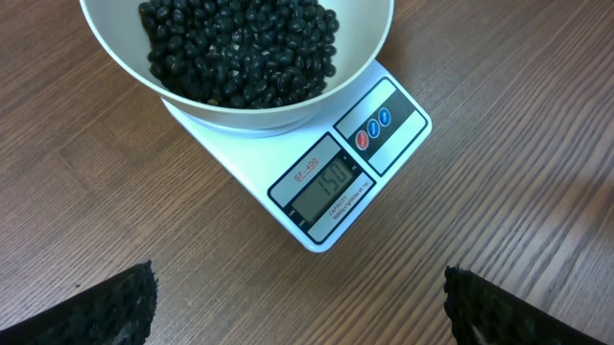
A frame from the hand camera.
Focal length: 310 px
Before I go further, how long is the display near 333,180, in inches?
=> approx. 2.0 inches
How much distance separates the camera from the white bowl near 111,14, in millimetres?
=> approx. 168 millimetres
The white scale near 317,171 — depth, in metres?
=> approx. 0.235 metres
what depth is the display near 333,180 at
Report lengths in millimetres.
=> approx. 237 millimetres
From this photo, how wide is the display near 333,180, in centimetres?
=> approx. 2.1 centimetres
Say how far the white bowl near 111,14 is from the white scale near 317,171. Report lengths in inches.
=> approx. 6.2 inches
